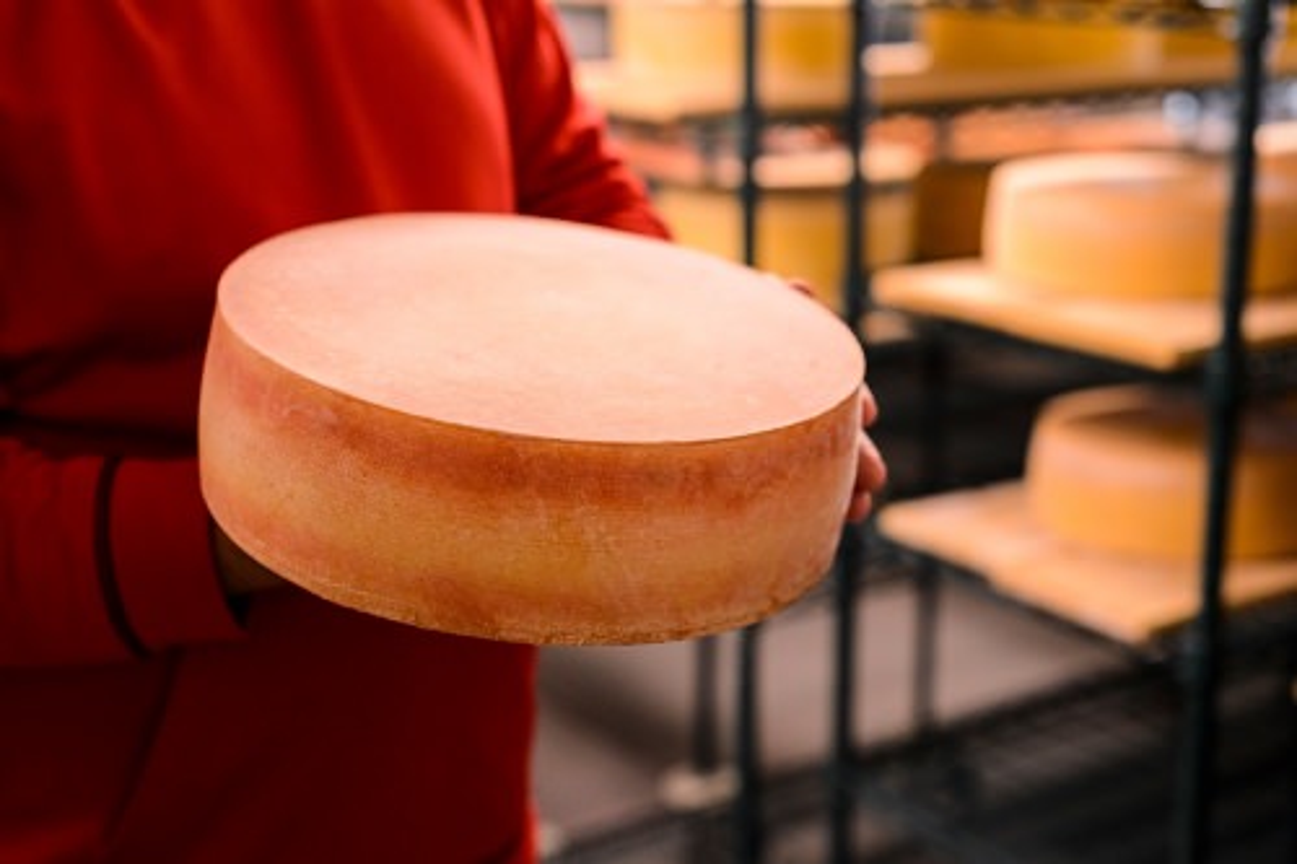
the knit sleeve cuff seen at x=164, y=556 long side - 10 cm
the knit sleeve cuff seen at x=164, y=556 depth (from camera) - 131 cm
